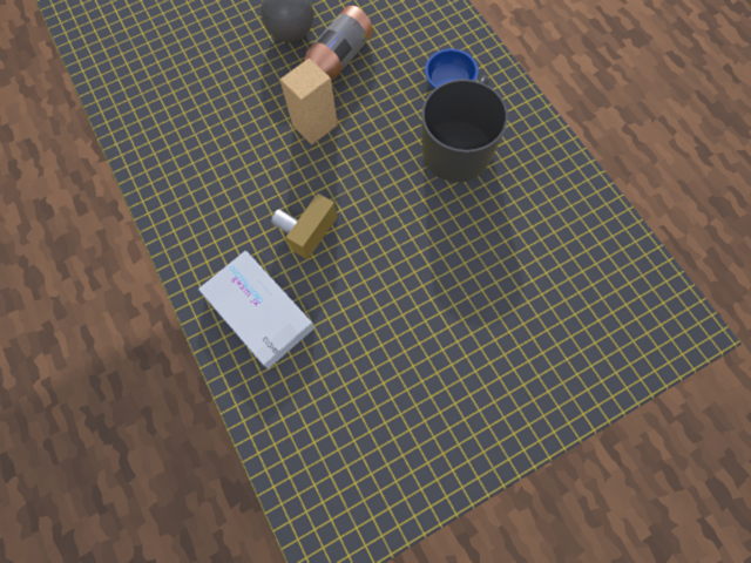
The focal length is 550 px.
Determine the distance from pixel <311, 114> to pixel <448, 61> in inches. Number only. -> 8.1
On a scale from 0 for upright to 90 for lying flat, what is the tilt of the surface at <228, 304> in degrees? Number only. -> 90
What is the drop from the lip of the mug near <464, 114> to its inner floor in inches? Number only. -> 2.7
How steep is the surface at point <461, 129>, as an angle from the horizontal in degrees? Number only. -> 0
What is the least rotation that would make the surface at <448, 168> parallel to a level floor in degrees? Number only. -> 86
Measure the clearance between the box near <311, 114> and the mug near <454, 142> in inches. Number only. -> 4.1
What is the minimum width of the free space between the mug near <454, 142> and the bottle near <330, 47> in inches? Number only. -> 5.2
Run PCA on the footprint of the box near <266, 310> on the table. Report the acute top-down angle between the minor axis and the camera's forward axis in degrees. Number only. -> 47
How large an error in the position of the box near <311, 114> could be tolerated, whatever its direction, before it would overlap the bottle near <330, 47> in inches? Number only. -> 0.3
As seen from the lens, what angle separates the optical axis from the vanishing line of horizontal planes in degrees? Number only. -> 71
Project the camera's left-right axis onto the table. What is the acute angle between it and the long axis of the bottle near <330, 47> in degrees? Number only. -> 56
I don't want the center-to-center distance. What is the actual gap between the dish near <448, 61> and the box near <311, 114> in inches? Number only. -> 4.9
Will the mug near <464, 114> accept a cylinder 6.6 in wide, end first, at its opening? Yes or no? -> no
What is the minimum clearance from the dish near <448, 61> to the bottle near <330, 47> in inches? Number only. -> 3.2
